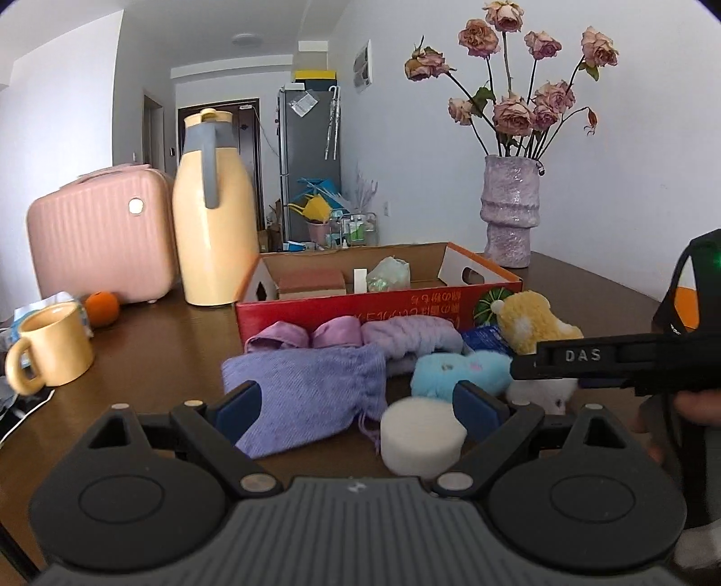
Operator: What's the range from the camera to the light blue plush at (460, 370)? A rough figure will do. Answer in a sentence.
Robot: The depth is 24 cm.
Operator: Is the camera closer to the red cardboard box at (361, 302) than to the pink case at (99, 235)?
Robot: yes
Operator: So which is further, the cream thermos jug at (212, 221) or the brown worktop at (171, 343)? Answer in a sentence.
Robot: The more distant is the cream thermos jug.
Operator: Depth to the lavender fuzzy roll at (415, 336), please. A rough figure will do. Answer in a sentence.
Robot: It's about 31 cm away.
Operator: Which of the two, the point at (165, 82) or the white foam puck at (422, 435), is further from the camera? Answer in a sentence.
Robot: The point at (165, 82) is farther.
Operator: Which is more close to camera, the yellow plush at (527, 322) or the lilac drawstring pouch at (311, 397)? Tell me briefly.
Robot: The lilac drawstring pouch.
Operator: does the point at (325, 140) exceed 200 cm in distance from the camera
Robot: yes
